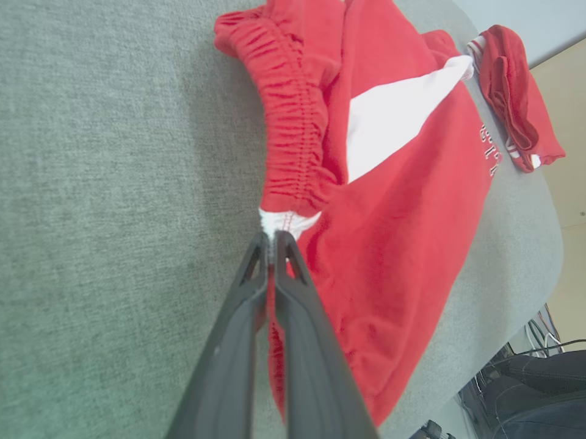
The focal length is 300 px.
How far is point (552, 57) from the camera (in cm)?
99.8
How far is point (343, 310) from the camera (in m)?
0.145
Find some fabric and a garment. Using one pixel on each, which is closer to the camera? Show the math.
Fabric: pixel (69, 114), depth ≈ 10.9 cm
Garment: pixel (512, 93), depth ≈ 32.6 cm
Depths: 10.9 < 32.6
Closer to the camera: fabric
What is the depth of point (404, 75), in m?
0.197
